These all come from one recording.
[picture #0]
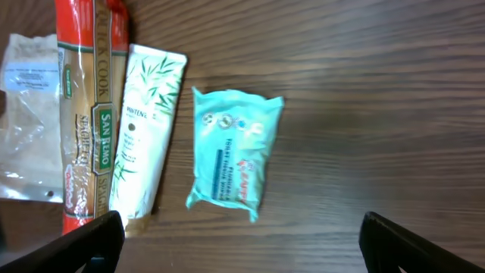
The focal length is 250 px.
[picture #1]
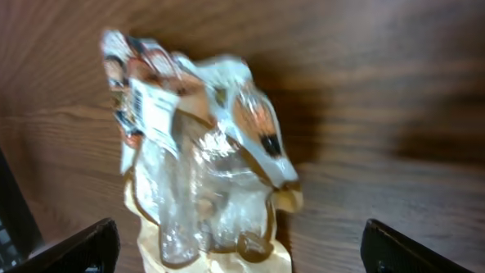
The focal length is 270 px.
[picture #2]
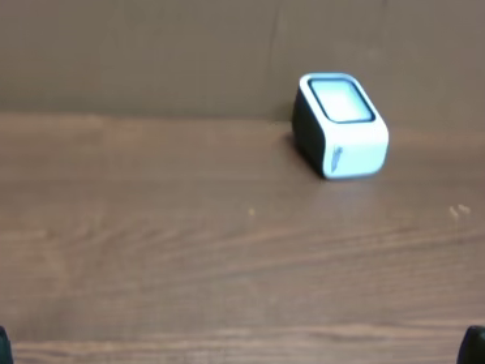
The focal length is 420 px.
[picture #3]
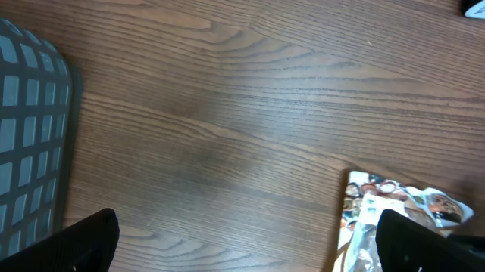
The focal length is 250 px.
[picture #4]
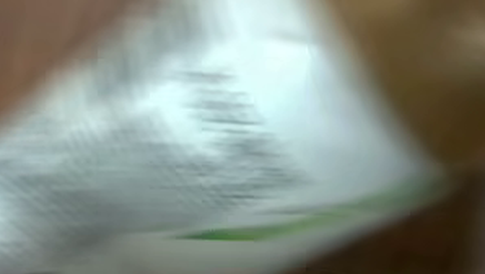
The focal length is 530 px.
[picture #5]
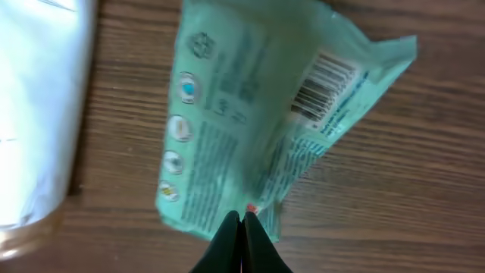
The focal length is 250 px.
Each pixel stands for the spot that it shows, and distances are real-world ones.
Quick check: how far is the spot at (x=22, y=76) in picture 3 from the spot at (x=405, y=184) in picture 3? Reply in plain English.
Approximately 43.6 cm.
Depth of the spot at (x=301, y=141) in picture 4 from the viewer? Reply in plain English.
I'd estimate 12.4 cm.
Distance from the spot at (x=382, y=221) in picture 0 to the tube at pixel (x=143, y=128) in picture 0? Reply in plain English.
23.4 cm
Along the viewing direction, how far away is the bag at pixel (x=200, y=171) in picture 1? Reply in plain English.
Close to 13.9 cm.
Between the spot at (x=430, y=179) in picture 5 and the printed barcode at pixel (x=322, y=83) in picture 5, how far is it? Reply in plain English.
Straight line: 8.4 cm.
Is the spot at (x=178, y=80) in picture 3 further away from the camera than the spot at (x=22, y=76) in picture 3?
yes
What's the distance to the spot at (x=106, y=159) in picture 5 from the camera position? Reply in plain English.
15.3 cm or so.
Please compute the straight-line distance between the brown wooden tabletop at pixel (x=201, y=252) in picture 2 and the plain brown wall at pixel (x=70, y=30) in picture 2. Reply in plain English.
Looks like 35.9 cm.
